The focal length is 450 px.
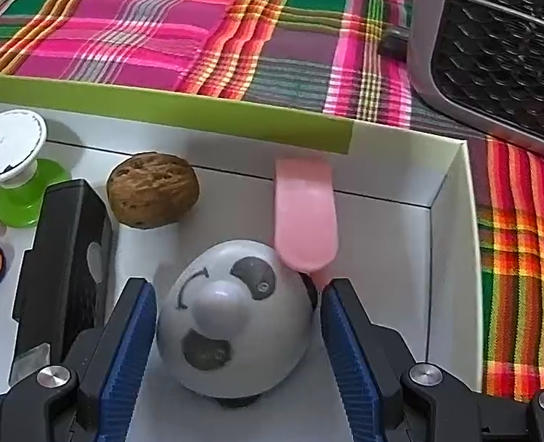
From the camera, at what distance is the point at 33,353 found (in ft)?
0.32

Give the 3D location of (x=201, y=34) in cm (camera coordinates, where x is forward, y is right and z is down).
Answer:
(22.4, -3.7, -10.0)

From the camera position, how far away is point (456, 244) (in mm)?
124

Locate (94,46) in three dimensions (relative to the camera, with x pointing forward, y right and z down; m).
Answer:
(0.213, -0.095, -0.093)

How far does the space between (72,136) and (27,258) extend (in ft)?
0.22

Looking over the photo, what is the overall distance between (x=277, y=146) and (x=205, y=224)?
0.120ft

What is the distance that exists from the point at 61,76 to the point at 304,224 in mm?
157

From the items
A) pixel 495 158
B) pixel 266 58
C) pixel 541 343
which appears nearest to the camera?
pixel 541 343

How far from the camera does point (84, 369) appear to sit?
80 millimetres

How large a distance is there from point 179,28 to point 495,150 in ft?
0.58

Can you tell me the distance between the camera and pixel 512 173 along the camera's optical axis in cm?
17.2

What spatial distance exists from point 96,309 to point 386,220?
3.97 inches

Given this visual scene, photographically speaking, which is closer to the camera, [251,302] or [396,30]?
[251,302]

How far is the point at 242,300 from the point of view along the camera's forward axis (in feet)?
0.35

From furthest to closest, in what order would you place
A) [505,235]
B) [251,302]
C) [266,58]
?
[266,58] → [505,235] → [251,302]

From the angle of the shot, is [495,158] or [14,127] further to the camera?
[495,158]

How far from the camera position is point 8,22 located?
0.24 metres

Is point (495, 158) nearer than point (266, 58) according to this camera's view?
Yes

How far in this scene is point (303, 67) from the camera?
8.14 inches

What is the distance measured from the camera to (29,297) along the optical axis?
0.11 metres

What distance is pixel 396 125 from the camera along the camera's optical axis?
185 millimetres

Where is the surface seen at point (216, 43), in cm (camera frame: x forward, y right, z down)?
(21.7, -2.8, -9.2)

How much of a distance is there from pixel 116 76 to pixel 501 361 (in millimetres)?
203
